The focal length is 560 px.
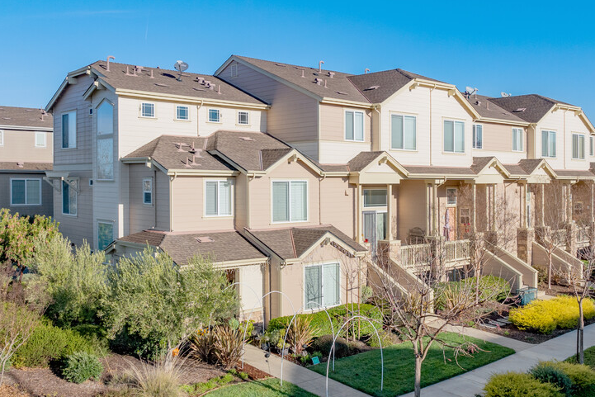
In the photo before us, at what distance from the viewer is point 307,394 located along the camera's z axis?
1446cm

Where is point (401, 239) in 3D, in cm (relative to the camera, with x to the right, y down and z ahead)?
(515, 203, 2739)

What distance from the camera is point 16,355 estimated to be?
1505cm

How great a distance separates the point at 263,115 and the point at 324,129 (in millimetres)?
3694

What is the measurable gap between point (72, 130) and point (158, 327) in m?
14.8

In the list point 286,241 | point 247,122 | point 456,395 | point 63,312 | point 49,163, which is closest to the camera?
point 456,395

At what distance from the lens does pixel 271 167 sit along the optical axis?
70.4 ft

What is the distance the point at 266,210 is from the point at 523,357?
10.5 meters

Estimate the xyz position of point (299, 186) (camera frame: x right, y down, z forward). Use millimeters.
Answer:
(79, -480, 22788)

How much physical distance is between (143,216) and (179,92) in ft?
18.1

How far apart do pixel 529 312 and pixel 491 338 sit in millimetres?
2328

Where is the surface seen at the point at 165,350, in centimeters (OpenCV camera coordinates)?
(-350, 403, 1502)

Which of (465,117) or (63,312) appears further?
(465,117)

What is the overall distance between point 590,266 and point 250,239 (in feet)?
37.7

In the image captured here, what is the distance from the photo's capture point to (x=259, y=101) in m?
26.2

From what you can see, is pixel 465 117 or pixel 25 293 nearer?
pixel 25 293

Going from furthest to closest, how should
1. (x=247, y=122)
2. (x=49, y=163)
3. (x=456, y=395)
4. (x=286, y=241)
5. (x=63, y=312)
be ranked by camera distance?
(x=49, y=163)
(x=247, y=122)
(x=286, y=241)
(x=63, y=312)
(x=456, y=395)

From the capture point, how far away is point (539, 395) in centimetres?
1241

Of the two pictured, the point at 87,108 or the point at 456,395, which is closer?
the point at 456,395

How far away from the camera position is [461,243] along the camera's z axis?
86.9ft

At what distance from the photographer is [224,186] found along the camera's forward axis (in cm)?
2158

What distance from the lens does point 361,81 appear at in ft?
94.0

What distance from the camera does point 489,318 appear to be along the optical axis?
22.4 m
